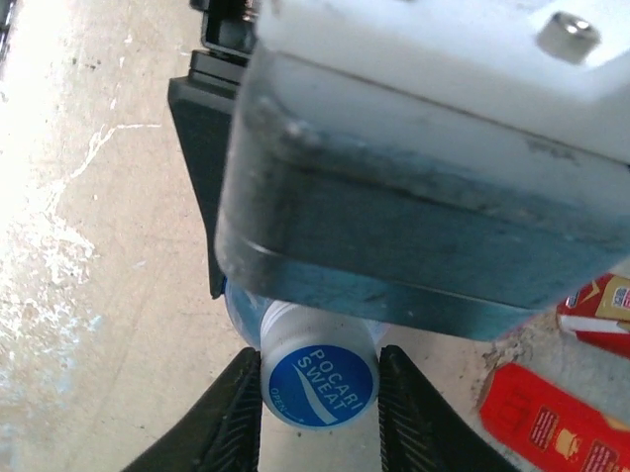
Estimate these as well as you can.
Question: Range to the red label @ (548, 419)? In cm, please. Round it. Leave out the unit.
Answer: 28

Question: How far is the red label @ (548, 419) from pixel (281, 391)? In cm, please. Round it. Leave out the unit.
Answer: 27

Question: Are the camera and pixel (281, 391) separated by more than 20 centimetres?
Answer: no

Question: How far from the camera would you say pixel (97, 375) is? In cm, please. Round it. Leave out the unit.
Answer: 23

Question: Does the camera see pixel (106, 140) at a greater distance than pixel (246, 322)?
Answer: yes

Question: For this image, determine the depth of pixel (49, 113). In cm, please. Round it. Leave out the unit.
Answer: 21

